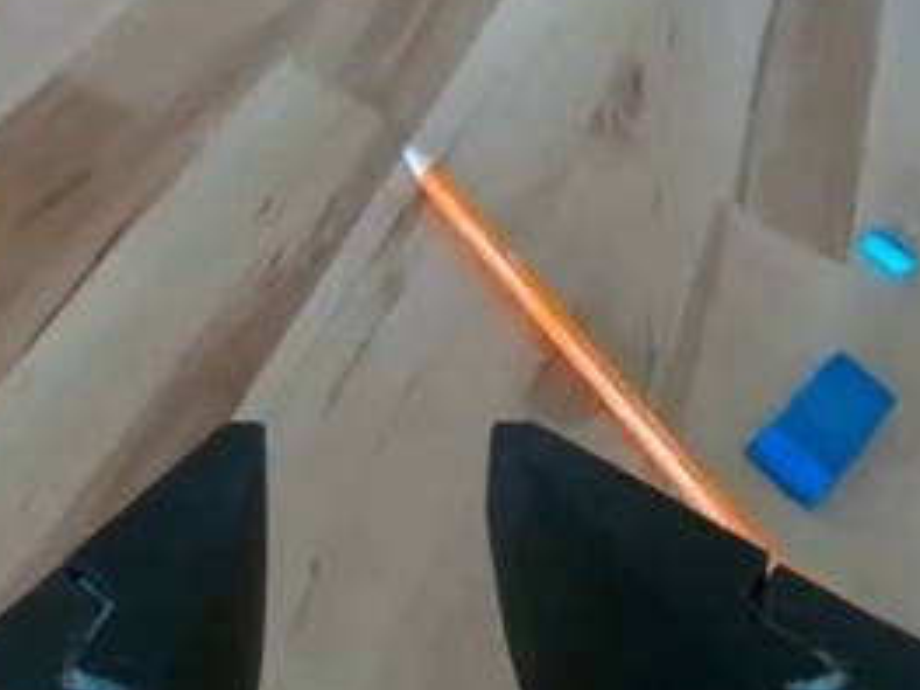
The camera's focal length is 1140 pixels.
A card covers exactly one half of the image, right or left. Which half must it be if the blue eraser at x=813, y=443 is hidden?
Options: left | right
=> right
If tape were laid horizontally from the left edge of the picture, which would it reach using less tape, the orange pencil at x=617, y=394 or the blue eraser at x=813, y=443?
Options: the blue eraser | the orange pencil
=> the orange pencil
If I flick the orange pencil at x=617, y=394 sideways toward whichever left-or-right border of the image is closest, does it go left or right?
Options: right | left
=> right
